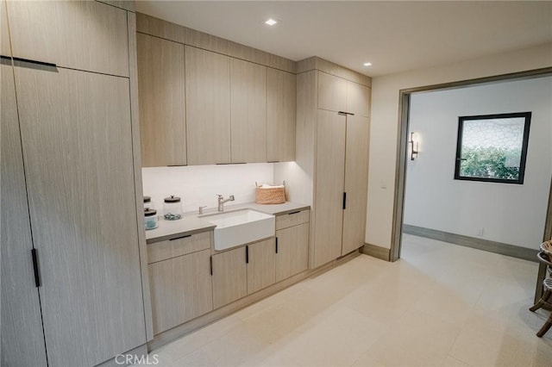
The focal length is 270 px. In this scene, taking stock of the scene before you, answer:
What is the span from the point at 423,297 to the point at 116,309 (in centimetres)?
295

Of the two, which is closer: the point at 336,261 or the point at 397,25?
the point at 397,25

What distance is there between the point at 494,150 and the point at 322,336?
156 inches

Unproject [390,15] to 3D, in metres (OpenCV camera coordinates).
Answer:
(0.89, -1.30, 2.13)

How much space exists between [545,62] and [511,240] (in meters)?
2.61

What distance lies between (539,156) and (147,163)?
4931mm

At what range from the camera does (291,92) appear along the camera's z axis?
10.8 ft

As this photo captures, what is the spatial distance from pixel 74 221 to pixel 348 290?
2.70 metres

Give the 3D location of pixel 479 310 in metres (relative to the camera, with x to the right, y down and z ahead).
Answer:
(2.05, 1.28, 2.75)

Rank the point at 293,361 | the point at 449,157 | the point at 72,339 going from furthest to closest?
the point at 449,157
the point at 293,361
the point at 72,339

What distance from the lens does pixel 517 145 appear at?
399cm

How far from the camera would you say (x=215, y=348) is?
7.23ft

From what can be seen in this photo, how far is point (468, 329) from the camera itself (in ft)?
8.03

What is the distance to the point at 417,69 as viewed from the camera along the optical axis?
3518mm

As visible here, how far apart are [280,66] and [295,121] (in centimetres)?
64

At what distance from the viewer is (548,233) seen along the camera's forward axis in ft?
9.03

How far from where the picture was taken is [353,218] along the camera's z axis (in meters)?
3.93

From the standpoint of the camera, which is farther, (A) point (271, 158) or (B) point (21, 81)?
(A) point (271, 158)

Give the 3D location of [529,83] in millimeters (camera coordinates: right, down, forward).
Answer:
(3530, -1401, 3824)

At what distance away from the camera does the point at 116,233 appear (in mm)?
1860

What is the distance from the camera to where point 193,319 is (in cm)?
238

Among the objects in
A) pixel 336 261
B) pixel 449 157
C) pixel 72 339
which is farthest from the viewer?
pixel 449 157

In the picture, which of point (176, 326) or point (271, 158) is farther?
point (271, 158)
